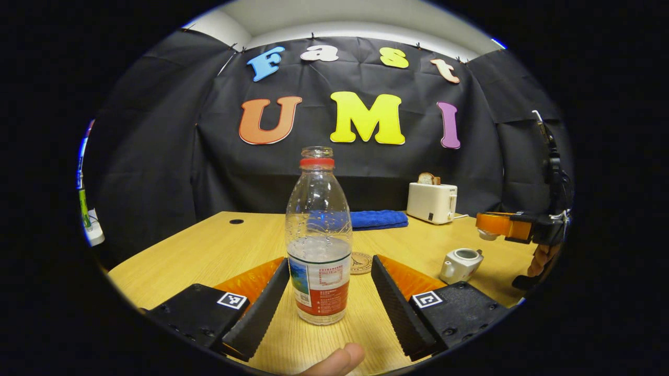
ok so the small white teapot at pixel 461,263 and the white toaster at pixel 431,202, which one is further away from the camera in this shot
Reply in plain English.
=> Of the pair the small white teapot at pixel 461,263 and the white toaster at pixel 431,202, the one farther out is the white toaster.
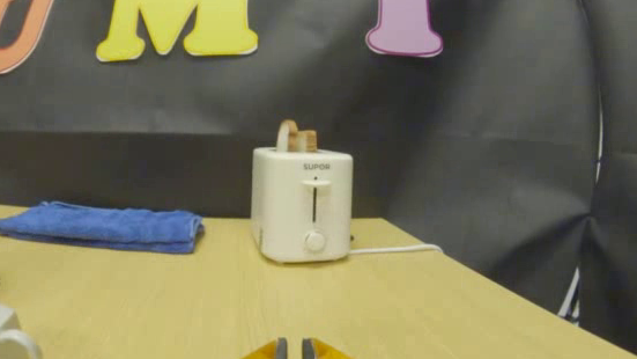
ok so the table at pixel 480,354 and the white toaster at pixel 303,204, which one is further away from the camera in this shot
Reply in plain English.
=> Of the pair the table at pixel 480,354 and the white toaster at pixel 303,204, the one farther out is the white toaster.
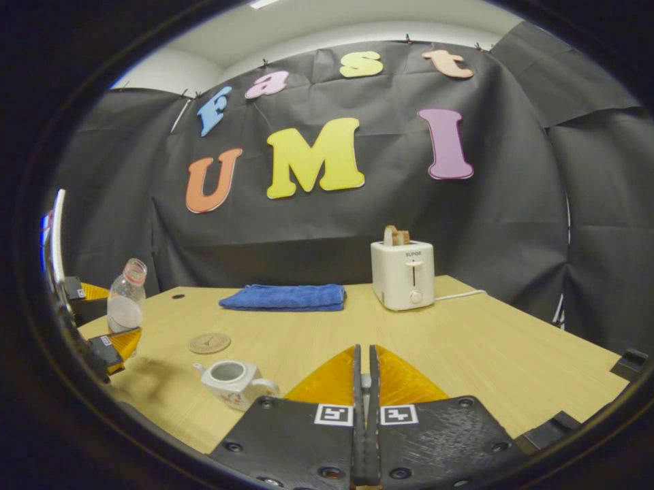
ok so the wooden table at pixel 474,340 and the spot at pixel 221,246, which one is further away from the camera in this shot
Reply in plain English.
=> Of the pair the wooden table at pixel 474,340 and the spot at pixel 221,246, the one farther out is the spot at pixel 221,246.
